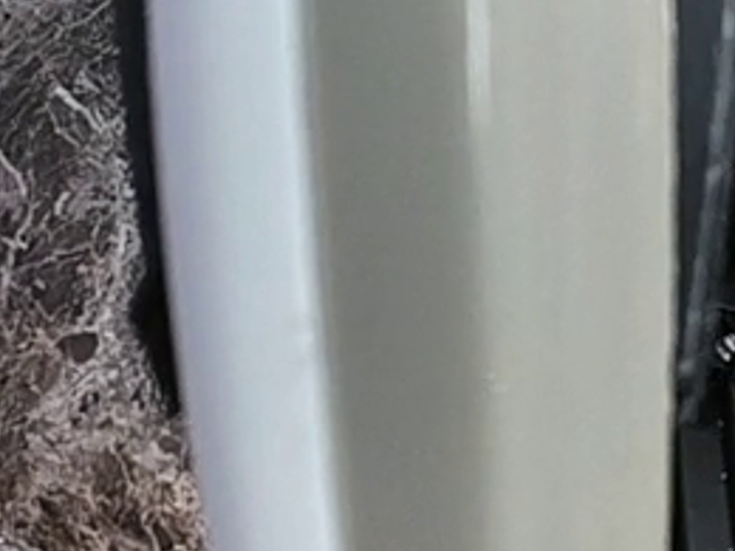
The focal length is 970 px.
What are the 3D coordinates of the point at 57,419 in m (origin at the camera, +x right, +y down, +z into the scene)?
(-0.122, 0.057, 0.366)

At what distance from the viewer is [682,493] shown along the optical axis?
0.392m

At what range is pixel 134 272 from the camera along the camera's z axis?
0.419m

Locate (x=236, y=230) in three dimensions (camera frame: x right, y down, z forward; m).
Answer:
(-0.006, -0.002, 0.041)

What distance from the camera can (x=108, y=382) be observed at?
38.2 centimetres

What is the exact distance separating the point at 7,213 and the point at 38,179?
25mm

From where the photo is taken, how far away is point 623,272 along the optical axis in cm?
4.9

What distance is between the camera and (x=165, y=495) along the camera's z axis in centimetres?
35.6

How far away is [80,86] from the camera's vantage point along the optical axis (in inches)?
19.19

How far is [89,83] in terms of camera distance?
49.0cm

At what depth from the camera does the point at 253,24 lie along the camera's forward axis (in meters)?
0.041

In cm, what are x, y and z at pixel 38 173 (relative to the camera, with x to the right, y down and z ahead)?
(-15.8, -4.6, 44.5)

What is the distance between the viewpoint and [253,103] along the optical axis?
0.041 meters
